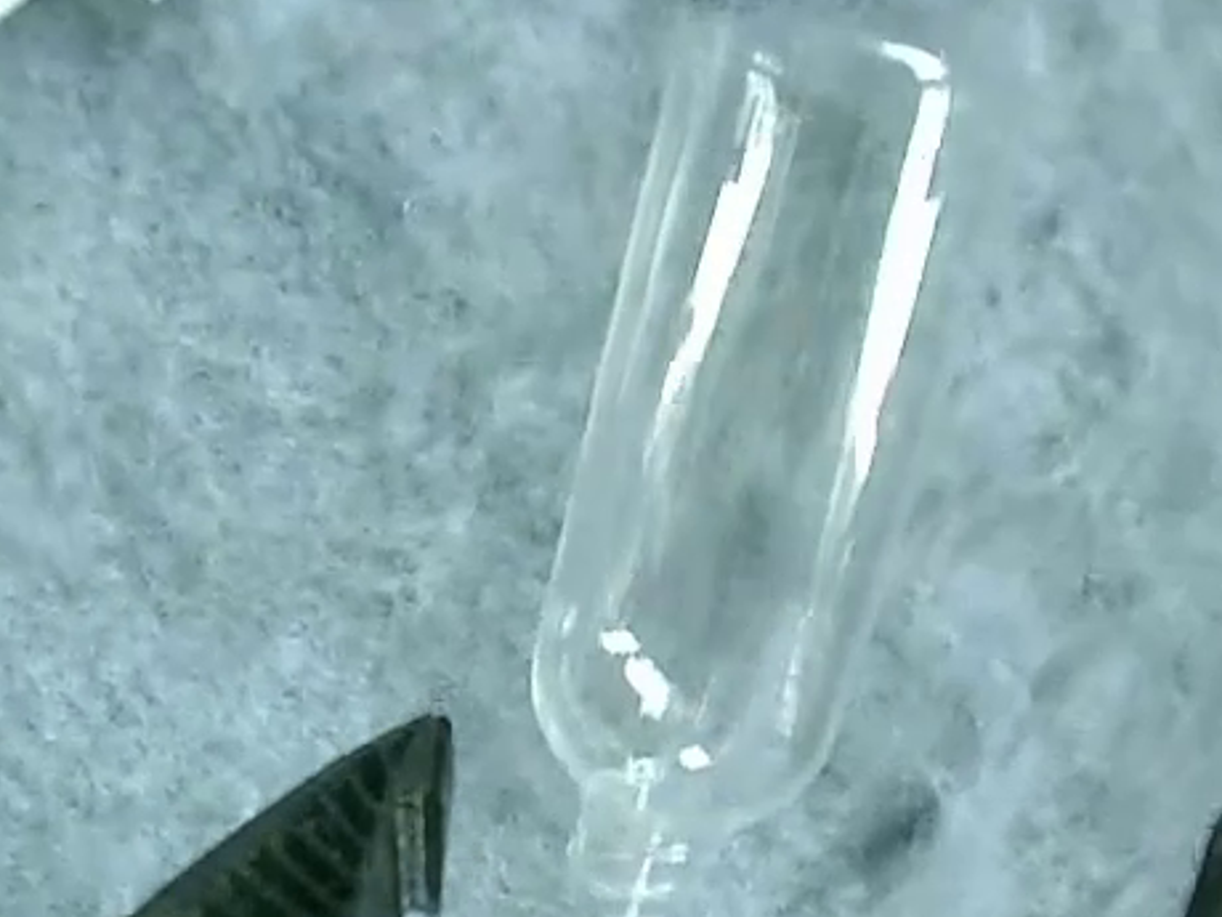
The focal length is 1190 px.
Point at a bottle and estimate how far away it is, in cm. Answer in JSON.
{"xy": [766, 384], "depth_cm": 16.9}
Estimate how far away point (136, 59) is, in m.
0.154
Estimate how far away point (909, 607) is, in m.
0.178
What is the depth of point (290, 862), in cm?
10.3
